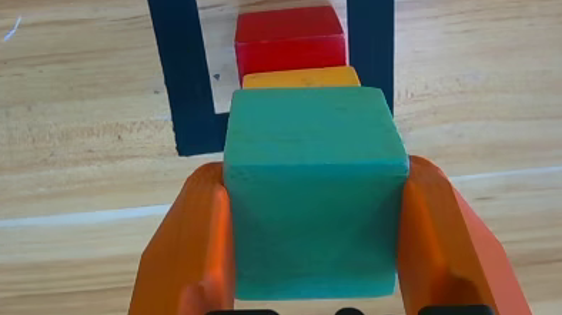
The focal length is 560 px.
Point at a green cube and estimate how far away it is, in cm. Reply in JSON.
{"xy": [314, 157], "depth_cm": 12.1}
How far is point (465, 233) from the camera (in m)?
0.10
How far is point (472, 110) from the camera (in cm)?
26.0
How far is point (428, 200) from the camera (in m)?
0.11
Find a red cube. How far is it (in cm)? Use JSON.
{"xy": [293, 37], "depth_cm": 20.0}
